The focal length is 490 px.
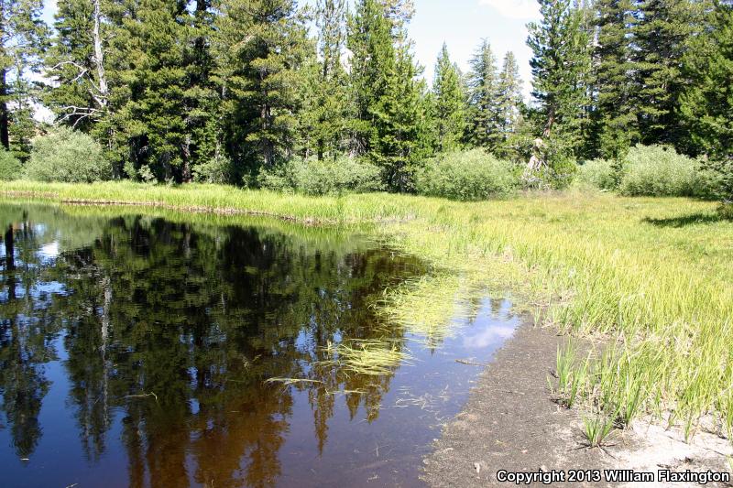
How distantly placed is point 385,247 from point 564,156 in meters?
24.2

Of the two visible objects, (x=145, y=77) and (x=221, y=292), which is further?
(x=145, y=77)

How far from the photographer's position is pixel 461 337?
9.04 meters

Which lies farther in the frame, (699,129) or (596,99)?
(596,99)

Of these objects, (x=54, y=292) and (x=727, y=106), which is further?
(x=727, y=106)

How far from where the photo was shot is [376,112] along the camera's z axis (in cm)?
3628

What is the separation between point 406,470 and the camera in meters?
5.05

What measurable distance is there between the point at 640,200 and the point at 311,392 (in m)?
28.7

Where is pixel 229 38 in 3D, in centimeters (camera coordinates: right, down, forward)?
(-909, -1362, 3228)

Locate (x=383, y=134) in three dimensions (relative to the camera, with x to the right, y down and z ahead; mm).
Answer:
(1308, -8486, 37531)

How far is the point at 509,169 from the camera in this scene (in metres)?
34.8

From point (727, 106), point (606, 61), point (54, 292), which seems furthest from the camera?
point (606, 61)

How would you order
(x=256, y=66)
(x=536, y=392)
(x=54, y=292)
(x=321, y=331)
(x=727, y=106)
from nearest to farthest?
(x=536, y=392) → (x=321, y=331) → (x=54, y=292) → (x=727, y=106) → (x=256, y=66)

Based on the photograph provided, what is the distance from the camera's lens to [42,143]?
130 ft

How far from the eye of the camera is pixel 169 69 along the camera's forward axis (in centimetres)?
3800

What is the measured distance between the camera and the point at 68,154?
1510 inches

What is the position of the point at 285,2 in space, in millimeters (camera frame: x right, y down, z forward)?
(-5315, -15855, 31875)

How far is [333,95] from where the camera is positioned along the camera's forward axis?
3666 cm

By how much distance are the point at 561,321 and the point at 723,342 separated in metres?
2.97

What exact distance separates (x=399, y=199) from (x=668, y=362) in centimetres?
2596

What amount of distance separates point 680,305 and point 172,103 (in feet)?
125

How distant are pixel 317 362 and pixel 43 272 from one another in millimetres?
10419

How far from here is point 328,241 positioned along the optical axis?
20562mm
